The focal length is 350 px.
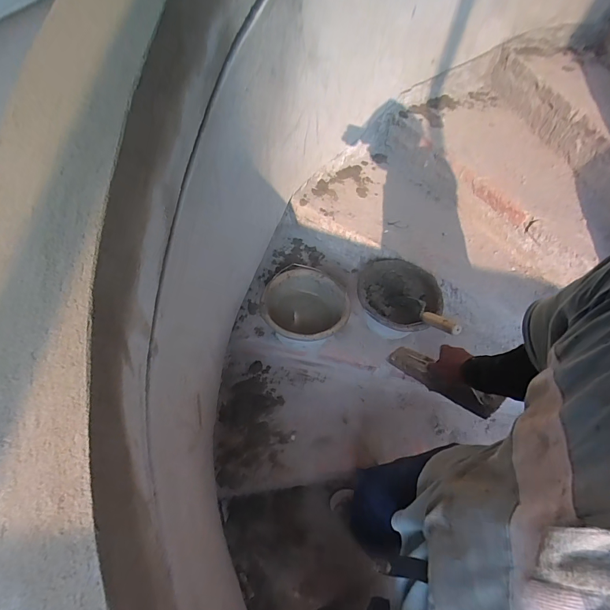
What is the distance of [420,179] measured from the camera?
52.76 inches

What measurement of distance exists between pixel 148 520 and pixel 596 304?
1.514 ft

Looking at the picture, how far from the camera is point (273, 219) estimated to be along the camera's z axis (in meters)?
1.026

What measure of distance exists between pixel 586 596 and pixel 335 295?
858mm

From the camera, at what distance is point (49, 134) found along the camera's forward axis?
1.095 ft

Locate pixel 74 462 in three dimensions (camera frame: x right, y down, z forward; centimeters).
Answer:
(-18.0, 12.3, 27.5)

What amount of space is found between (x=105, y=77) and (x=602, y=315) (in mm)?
489

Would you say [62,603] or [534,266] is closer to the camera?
[62,603]

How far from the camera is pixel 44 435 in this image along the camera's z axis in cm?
27.6

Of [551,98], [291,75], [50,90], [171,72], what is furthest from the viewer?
[551,98]

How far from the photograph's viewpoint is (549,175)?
46.03 inches

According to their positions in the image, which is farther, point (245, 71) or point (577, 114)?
point (577, 114)

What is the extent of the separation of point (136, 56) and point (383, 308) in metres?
0.872

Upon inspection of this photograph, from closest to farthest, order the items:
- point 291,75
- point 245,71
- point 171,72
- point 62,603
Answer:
point 62,603, point 171,72, point 245,71, point 291,75

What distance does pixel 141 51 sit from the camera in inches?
14.35

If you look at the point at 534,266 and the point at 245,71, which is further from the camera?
the point at 534,266

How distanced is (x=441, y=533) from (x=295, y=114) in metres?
0.977

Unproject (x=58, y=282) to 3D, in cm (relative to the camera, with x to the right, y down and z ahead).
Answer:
(-21.3, -2.0, 30.4)

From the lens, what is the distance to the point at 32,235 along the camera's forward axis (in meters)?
0.311

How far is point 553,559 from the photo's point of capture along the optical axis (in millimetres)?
202

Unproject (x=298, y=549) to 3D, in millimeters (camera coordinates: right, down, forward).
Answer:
(-18, 745, 1070)

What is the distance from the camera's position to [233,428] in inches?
43.84

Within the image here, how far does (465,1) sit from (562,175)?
0.617 meters
